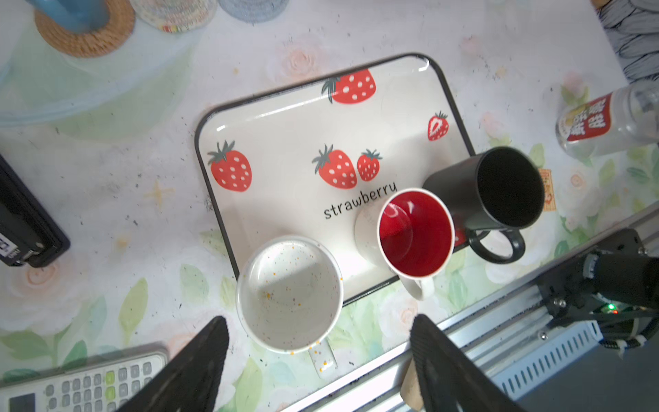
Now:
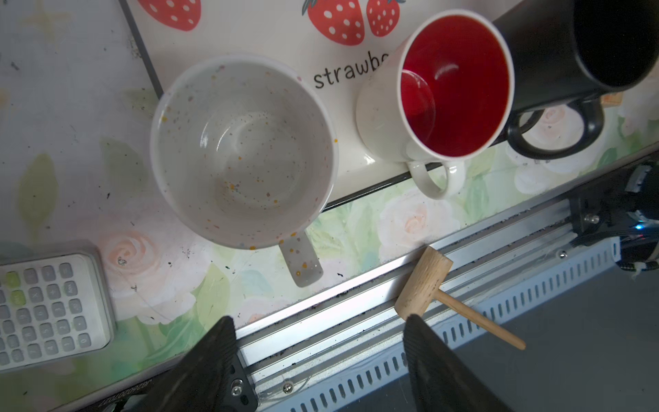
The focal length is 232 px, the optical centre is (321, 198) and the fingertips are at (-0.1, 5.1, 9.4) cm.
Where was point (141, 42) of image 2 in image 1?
[215, 201]
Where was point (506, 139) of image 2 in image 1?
[469, 245]
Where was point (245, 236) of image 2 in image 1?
[286, 344]
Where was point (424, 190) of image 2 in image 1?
[410, 292]
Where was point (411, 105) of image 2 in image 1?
[394, 228]
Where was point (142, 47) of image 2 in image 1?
[215, 204]
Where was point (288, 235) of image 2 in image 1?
[314, 343]
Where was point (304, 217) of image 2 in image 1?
[324, 329]
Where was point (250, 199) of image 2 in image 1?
[281, 304]
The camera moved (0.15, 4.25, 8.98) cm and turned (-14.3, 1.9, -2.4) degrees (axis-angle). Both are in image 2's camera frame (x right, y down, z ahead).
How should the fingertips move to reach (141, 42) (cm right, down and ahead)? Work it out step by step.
Same point in image 1: (215, 201)
Lens distortion: small, but non-square pixels can throw off triangulation
Depth ~ 16.9 cm
Right of the camera ~ -13.1 cm
Down from the camera ~ -10.7 cm
From the fingertips = (right, down, depth) - fingertips = (-13.1, -10.7, 16.9) - (-0.1, 5.1, 9.4) = (-13.0, -15.8, 7.5) cm
Between the fingers? no
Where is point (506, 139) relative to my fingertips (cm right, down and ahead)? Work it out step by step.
Same point in image 1: (469, 245)
Lens distortion: small, but non-square pixels can throw off triangulation
Depth ~ 23.2 cm
Right of the camera ~ 18.6 cm
Down from the camera ~ -5.6 cm
From the fingertips = (right, down, depth) - fingertips = (18.6, -5.6, 23.2) - (-0.1, 5.1, 9.4) = (18.7, -10.7, 13.8) cm
Between the fingers? no
